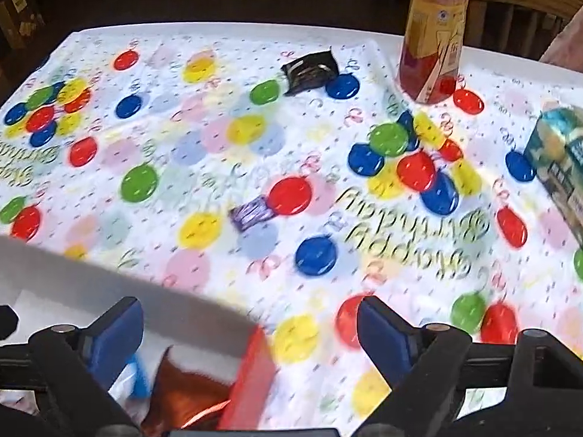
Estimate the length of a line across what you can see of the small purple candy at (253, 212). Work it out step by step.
Actual span ~ 3.9 cm
Endpoints: (232, 223), (268, 206)
Apparent span = sqrt((268 - 232)**2 + (223 - 206)**2) = 40 px
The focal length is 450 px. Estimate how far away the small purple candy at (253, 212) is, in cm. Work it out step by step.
Depth = focal length * actual span / apparent span = 450 * 3.9 / 40 = 43.9 cm
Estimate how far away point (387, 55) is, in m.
0.557
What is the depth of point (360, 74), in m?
0.543
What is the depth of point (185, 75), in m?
0.591
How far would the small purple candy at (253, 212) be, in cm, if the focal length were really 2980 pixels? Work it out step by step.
Depth = focal length * actual span / apparent span = 2980 * 3.9 / 40 = 290.6 cm
